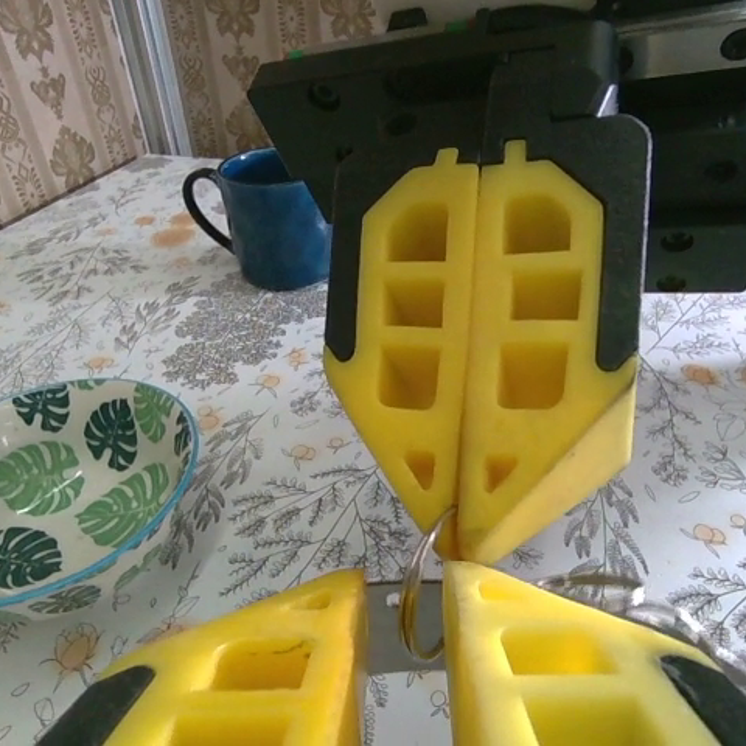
If you cut the picture in two and binned the half with the leaf-patterned bowl @ (x=31, y=508), which half, right or left, did you bin? Format: JSON Answer: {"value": "left"}
Looking at a transparency of this image from its reverse side, is the leaf-patterned bowl @ (x=31, y=508) to the right or left? Format: JSON Answer: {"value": "right"}
